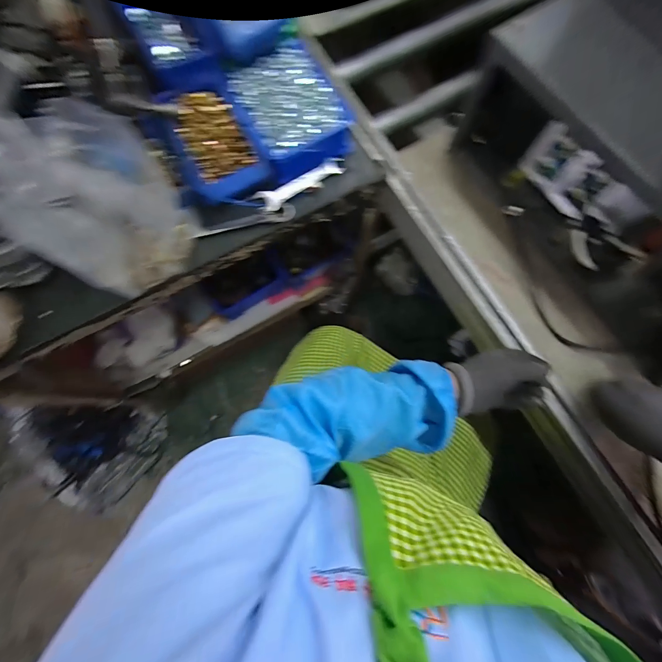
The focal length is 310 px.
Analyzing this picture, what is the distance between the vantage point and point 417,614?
17.3 cm

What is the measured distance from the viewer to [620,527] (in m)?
0.44

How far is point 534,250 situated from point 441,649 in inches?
20.79

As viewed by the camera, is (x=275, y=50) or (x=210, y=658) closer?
(x=210, y=658)

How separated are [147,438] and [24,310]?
846 millimetres

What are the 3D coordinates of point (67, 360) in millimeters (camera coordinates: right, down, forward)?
(-499, 56, 586)

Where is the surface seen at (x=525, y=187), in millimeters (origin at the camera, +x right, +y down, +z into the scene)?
(329, -242, 524)

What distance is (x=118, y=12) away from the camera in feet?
1.48

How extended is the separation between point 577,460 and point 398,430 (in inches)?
12.10

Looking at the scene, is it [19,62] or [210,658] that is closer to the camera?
[210,658]

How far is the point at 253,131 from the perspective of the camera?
18.86 inches

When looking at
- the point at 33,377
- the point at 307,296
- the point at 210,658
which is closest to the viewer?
the point at 210,658

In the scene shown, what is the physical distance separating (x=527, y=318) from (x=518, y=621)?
0.41 metres

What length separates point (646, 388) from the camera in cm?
39.2

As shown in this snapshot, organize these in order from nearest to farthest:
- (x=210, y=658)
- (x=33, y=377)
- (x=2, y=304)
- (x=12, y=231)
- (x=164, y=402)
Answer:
(x=210, y=658) < (x=12, y=231) < (x=2, y=304) < (x=33, y=377) < (x=164, y=402)

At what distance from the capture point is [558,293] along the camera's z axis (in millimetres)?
493

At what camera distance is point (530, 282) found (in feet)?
1.61

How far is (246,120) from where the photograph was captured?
1.578 feet

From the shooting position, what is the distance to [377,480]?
10.36 inches

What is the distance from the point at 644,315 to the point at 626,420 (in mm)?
187

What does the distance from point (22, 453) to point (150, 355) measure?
86.2cm

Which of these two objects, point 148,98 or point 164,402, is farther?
point 164,402

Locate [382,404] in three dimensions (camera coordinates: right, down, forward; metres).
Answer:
(0.056, 0.080, 0.340)
